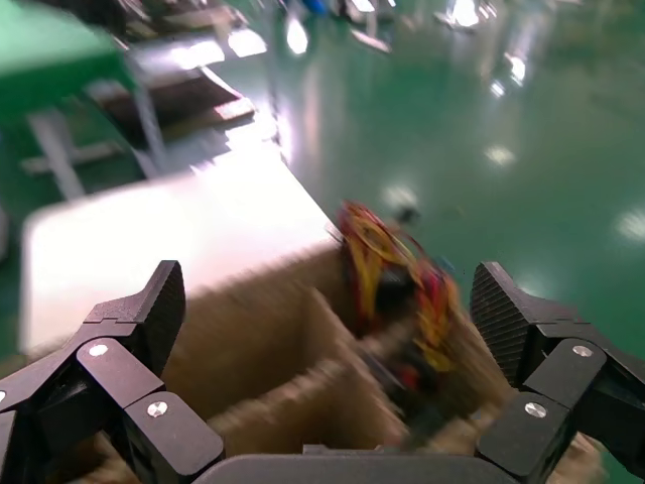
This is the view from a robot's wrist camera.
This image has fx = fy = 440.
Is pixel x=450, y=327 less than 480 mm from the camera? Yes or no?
Yes
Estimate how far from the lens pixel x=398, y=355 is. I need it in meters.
About 0.376 m from the camera.
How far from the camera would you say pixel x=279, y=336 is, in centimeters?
Maybe 45.3 cm.
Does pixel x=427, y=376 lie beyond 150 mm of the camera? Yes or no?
Yes
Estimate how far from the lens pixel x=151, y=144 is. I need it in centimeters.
It's 153.0 cm away.
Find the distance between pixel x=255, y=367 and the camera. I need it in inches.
Roughly 18.1 in.
